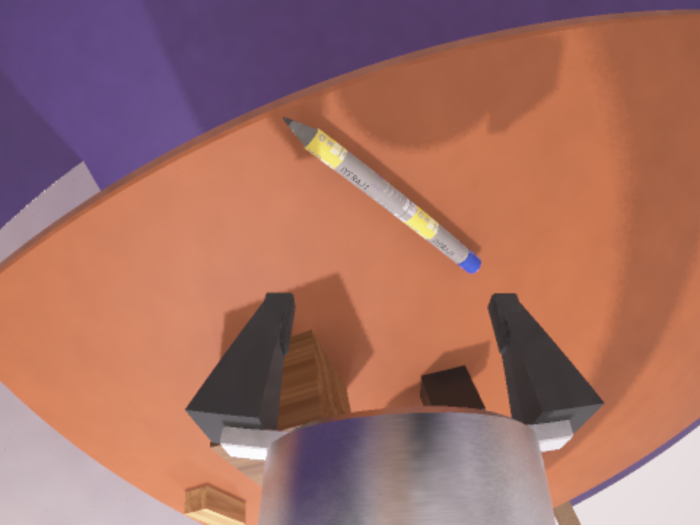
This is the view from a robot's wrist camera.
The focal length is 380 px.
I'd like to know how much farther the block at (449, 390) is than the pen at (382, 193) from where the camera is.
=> 2.9 inches
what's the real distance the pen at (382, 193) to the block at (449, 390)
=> 5.8 inches
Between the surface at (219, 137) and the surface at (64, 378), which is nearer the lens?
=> the surface at (219, 137)
